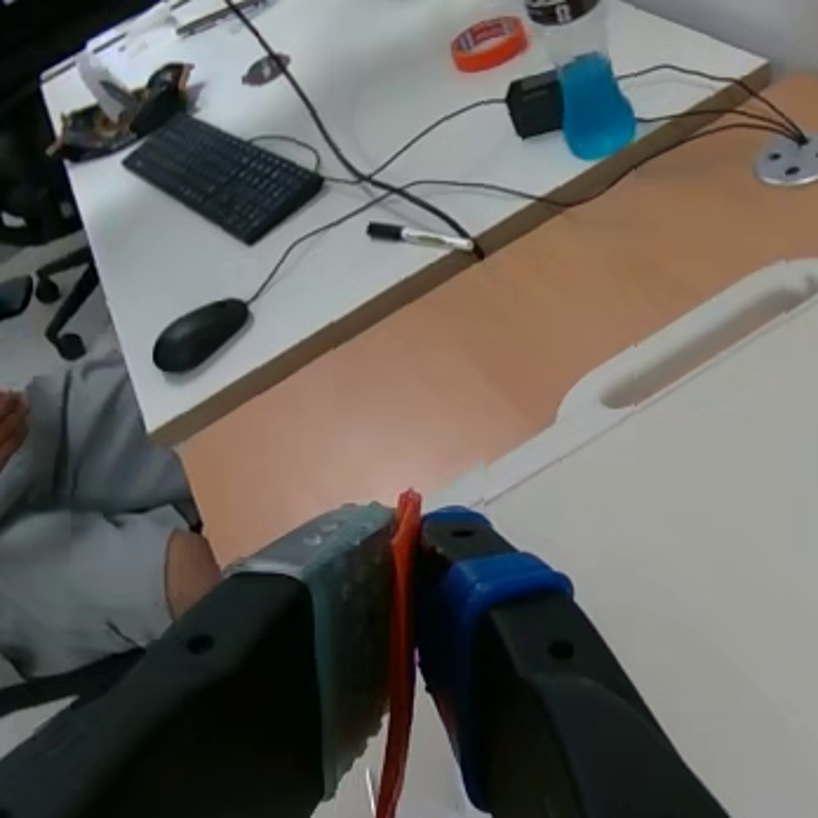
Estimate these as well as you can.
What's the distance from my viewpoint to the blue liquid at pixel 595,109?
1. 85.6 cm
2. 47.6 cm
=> 1
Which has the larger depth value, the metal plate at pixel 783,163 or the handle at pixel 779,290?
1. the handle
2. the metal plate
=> 2
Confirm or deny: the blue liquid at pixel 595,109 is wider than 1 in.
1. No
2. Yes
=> 2
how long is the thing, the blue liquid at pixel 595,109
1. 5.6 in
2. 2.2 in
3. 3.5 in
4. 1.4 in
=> 3
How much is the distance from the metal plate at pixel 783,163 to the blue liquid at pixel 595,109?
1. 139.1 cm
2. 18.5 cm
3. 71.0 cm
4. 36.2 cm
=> 2
